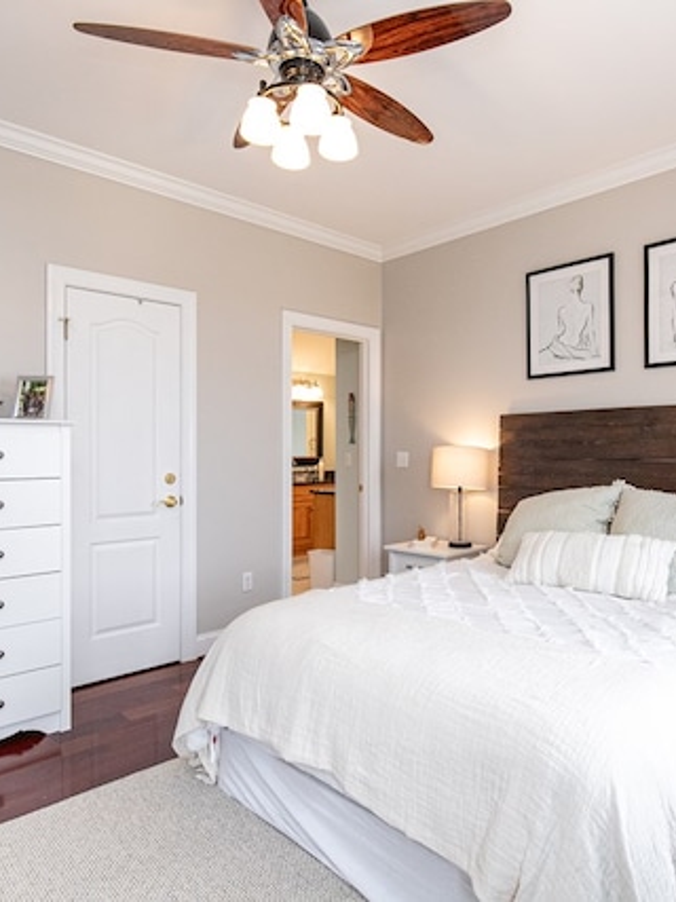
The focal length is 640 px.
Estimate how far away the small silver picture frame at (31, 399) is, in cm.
288.5
